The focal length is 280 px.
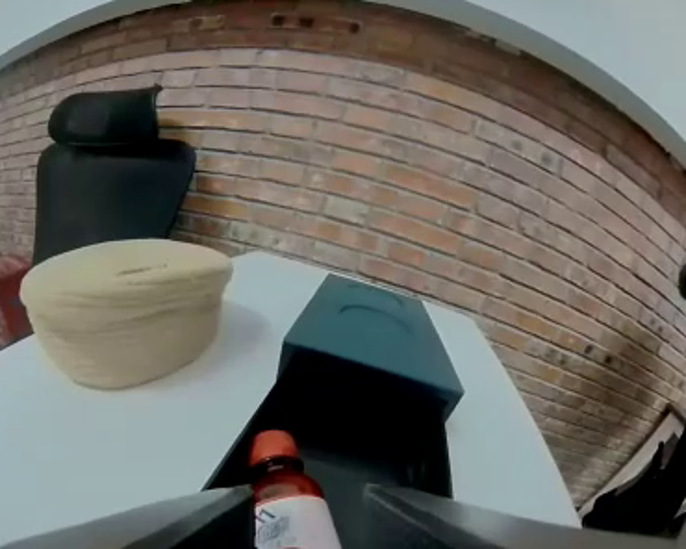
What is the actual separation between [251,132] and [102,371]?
2.357ft

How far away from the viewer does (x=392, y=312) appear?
344 millimetres

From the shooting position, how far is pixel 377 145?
706 mm

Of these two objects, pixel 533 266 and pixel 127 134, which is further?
pixel 533 266

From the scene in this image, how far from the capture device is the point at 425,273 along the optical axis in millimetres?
758

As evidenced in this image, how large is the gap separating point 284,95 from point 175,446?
0.803 m

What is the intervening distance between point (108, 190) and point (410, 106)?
31.22 inches

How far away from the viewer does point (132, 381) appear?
0.191m

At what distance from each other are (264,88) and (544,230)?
2.658 feet

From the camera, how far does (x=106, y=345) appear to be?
170 millimetres

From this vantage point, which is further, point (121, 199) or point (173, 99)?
point (173, 99)

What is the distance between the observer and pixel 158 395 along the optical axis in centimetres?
19.3

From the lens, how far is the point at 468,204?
2.339ft

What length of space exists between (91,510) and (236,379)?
0.169 meters

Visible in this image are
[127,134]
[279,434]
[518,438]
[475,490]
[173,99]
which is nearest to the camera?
[279,434]

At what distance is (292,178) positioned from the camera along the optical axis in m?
0.739

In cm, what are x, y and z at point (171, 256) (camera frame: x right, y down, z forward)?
(-19.4, -2.8, 29.2)

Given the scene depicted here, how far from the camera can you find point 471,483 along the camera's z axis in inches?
7.70

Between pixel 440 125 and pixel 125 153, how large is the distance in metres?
0.799

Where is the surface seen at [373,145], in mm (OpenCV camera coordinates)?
(79, -322, 707)

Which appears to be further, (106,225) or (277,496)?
(106,225)

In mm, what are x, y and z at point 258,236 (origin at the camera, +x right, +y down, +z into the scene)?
(-232, -112, 777)

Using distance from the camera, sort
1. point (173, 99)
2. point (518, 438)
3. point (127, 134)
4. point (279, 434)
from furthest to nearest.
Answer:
point (173, 99)
point (127, 134)
point (518, 438)
point (279, 434)
